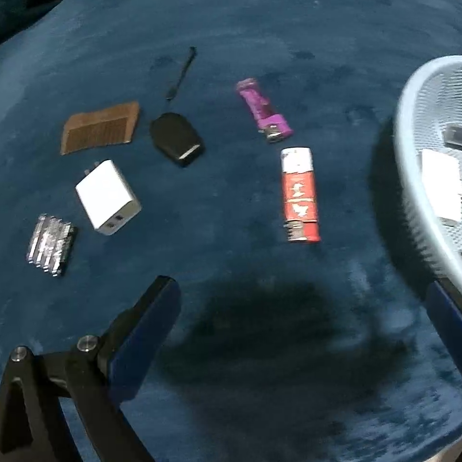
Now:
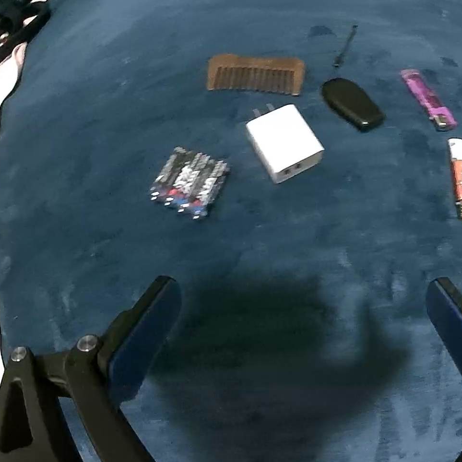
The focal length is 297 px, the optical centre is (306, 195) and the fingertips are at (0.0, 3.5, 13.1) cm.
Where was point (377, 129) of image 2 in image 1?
[199, 160]
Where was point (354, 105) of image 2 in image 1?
[173, 141]
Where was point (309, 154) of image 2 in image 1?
[121, 206]
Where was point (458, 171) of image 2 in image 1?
[288, 186]
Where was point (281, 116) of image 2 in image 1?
[100, 173]
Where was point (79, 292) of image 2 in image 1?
[2, 342]
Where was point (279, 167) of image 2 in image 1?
[99, 223]
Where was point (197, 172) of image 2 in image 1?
[52, 236]
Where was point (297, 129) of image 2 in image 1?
[112, 183]
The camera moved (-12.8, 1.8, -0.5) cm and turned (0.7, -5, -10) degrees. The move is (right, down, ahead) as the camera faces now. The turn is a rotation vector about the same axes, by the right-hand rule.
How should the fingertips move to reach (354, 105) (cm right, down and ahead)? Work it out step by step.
Same point in image 1: (173, 141)
Lens distortion: too large to triangulate
Depth ≈ 25.3 cm
Right of the camera ≈ 4.3 cm
Down from the camera ≈ -8.0 cm
Offset = (right, down, depth) - fingertips = (4.3, -8.0, 25.3) - (0.0, 3.5, 13.1) = (4.3, -11.5, 12.2) cm
Between the fingers? no
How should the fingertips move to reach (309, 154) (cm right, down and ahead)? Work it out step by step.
Same point in image 1: (121, 206)
Lens distortion: too large to triangulate
Depth ≈ 21.2 cm
Right of the camera = (x - centre x) * depth / focal length = (309 - 306) * 21.2 / 297 = 0.2 cm
Down from the camera = (y - centre y) * depth / focal length = (154 - 195) * 21.2 / 297 = -2.9 cm
Offset = (right, down, depth) - fingertips = (0.2, -2.9, 21.2) - (0.0, 3.5, 13.1) = (0.2, -6.4, 8.1) cm
Between the fingers? no
